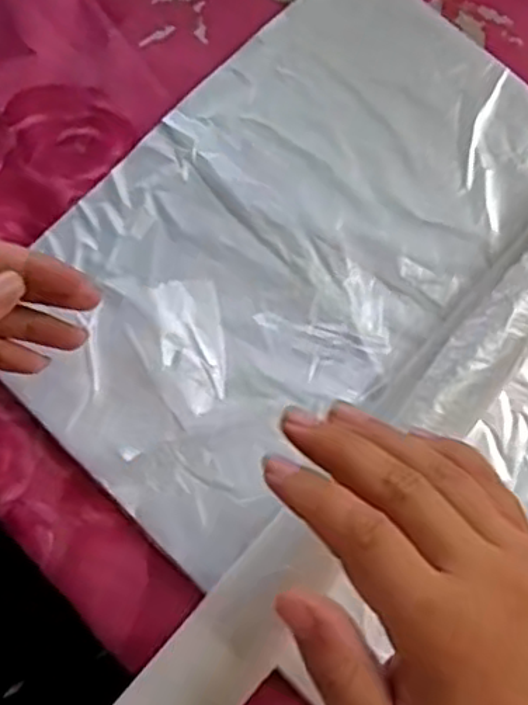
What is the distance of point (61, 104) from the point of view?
0.426 meters

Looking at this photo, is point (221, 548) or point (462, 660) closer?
point (462, 660)

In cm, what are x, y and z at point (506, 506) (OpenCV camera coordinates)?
(7.7, 4.8, 24.5)

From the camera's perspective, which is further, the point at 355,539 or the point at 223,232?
the point at 223,232

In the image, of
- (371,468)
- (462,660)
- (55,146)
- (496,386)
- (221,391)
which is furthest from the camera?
(55,146)

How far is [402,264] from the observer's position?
390 millimetres

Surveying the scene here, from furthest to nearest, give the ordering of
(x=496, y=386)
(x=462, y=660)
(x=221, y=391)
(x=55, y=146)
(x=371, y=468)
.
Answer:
(x=55, y=146)
(x=221, y=391)
(x=496, y=386)
(x=371, y=468)
(x=462, y=660)

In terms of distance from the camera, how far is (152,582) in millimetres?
364

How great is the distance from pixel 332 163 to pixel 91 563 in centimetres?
22.7

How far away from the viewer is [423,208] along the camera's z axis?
1.312 ft

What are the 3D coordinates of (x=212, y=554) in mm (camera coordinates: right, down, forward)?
(-22, 89, 356)

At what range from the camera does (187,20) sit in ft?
1.441

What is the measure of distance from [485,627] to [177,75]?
331 millimetres

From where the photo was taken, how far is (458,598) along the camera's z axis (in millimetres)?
216

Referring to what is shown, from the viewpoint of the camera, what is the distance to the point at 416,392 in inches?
13.31

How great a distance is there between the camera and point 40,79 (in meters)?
0.427

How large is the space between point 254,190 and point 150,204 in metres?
0.053

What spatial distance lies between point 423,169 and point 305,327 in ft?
0.352

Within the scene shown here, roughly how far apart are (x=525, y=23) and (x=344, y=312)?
0.206 metres

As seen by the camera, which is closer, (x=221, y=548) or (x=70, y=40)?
(x=221, y=548)

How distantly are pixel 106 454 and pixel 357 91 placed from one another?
8.90 inches

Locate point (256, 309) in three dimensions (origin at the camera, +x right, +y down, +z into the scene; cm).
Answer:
(-0.3, -2.1, 38.8)

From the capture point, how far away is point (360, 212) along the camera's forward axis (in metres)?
0.400
